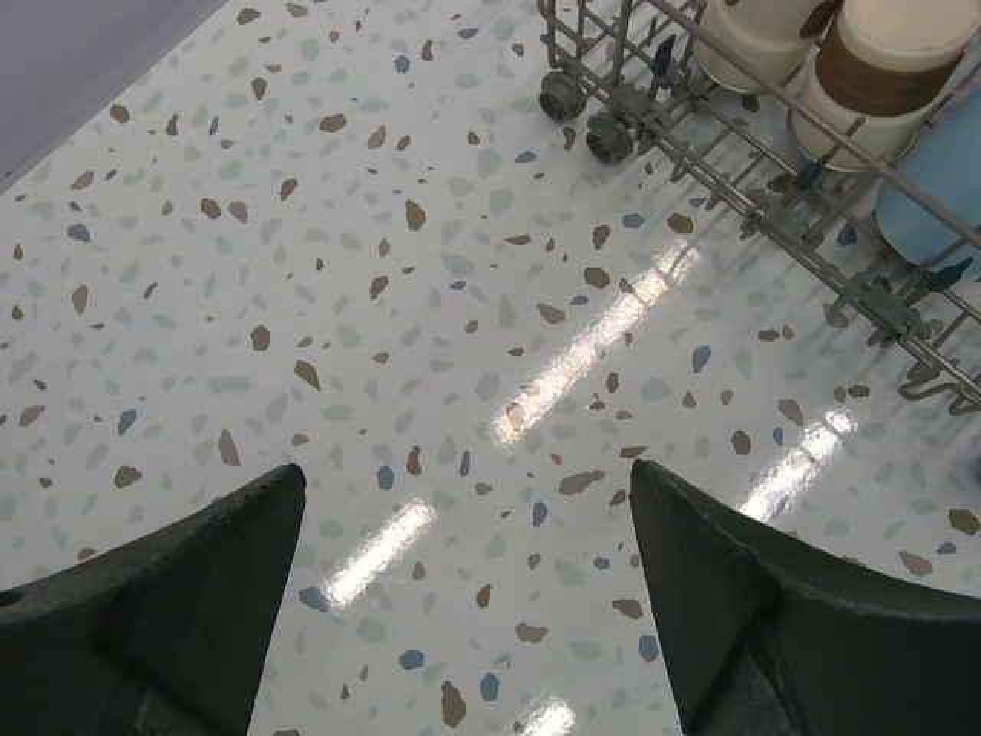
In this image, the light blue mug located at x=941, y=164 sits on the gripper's right.
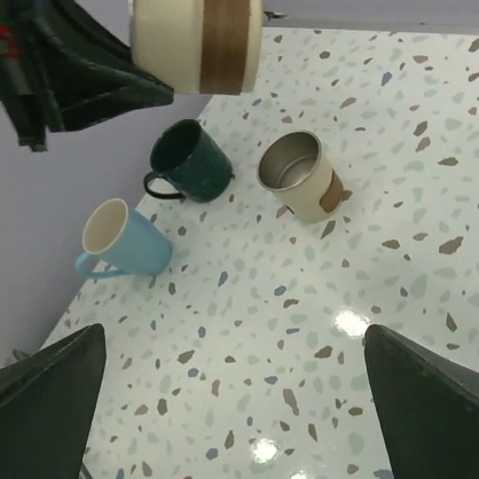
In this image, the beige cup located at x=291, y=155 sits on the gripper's right.
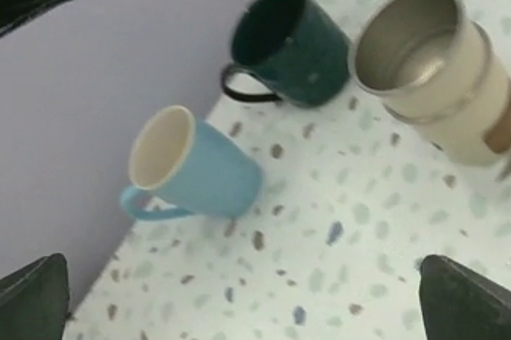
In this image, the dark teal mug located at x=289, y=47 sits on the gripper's right.
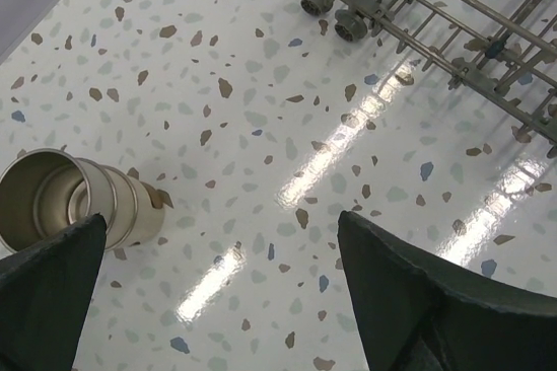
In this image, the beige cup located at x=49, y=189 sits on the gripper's left.
